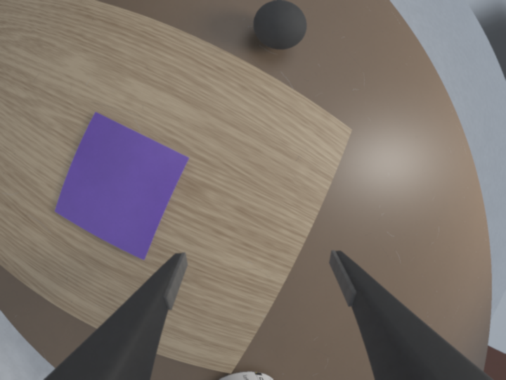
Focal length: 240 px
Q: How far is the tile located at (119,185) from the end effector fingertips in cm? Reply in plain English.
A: The fingertips are 11 centimeters from the tile located at (119,185).
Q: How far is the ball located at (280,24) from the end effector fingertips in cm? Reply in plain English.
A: Distance is 16 centimeters.
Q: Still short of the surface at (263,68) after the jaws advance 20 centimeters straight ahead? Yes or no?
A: No.
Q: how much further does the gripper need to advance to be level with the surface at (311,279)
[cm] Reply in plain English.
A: Close to 5 centimeters.
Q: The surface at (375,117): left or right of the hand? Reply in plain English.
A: Confirmed: right.
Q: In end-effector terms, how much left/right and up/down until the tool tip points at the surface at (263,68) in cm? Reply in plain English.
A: That's 1 centimeter to the right and 11 centimeters up.
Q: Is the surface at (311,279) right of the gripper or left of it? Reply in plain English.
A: Pretty sure it's right.
